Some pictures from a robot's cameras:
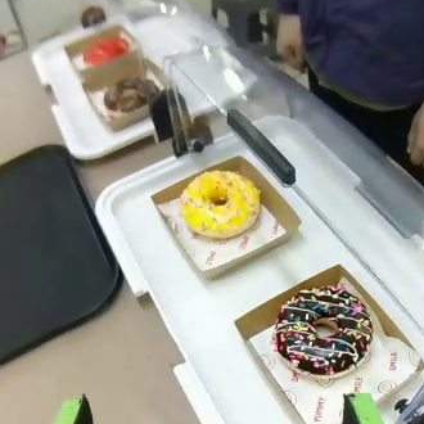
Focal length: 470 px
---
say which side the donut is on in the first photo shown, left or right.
right
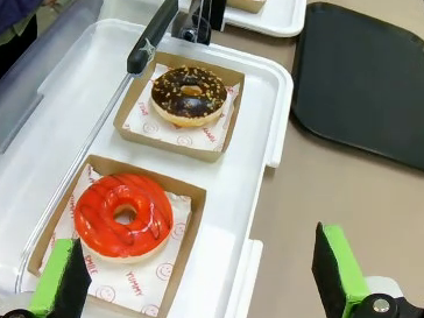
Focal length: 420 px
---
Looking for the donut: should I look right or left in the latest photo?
left
